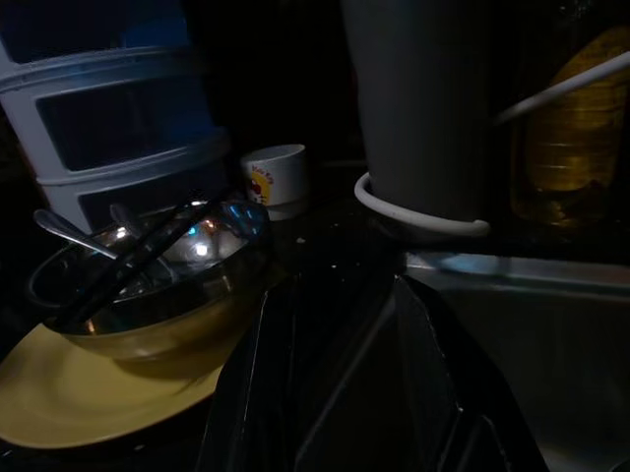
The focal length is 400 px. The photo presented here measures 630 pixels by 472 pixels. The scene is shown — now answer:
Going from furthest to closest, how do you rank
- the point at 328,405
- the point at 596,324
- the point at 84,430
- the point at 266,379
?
the point at 596,324, the point at 328,405, the point at 84,430, the point at 266,379

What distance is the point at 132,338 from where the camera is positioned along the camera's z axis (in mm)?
232

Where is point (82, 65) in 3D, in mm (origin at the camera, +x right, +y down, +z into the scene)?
(-214, -153, 373)

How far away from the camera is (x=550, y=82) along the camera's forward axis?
1.114 ft

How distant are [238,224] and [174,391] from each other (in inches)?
4.78

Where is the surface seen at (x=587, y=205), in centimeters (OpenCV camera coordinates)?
(24.4, -2.2, 35.4)

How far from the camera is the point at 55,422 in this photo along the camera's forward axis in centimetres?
23.6

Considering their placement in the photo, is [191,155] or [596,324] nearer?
[596,324]

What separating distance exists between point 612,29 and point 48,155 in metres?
0.510

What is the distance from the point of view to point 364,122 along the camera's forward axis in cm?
36.7

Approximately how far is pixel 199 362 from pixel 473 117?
0.280m

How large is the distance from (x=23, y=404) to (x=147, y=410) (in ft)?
0.303

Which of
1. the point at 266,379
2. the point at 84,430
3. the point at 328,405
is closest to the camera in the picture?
the point at 266,379

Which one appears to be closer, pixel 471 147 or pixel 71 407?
pixel 71 407

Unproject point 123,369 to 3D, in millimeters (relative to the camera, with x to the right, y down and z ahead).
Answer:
(-131, 96, 276)

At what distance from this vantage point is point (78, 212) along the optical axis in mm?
424

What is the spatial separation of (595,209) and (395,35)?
0.234 m

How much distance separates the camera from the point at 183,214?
0.336m

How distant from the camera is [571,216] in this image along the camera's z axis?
361 millimetres

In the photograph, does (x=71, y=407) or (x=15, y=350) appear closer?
(x=71, y=407)

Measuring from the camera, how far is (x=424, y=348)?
8.3cm

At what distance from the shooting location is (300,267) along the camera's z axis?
1.240 ft

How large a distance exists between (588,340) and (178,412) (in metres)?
0.312
